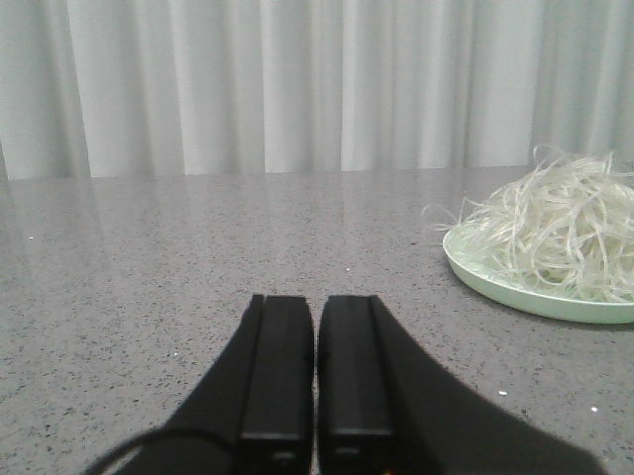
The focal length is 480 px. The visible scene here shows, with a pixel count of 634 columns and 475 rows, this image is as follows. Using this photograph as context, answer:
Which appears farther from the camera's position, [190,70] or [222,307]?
[190,70]

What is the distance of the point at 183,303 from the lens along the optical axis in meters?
0.371

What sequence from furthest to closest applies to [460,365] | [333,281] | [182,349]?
[333,281] → [182,349] → [460,365]

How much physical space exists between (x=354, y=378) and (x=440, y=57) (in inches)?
28.88

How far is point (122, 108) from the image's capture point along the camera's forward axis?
775 millimetres

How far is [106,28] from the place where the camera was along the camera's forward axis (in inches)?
28.86

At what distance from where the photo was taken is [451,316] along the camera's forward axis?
340 millimetres

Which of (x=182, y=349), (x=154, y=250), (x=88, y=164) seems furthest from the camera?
(x=88, y=164)

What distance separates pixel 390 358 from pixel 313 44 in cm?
72.5

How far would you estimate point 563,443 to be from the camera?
0.211 ft

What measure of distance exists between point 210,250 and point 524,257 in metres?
0.281

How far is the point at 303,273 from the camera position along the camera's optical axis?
41.7 cm

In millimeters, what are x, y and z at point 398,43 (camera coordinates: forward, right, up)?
(753, 125, 266)

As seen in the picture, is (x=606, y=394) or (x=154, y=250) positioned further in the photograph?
(x=154, y=250)

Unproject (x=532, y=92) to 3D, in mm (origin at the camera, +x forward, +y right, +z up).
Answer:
(763, 335, 192)

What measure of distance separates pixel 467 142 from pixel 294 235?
434mm

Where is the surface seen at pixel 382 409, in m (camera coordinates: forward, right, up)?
(0.080, 0.011, -0.032)

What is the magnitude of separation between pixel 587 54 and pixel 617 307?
23.37 inches

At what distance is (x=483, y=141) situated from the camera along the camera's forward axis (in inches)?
31.64

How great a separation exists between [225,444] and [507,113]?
2.637 feet

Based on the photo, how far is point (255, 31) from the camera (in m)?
0.738

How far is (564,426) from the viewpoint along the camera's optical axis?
9.39 inches

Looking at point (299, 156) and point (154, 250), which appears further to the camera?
point (299, 156)
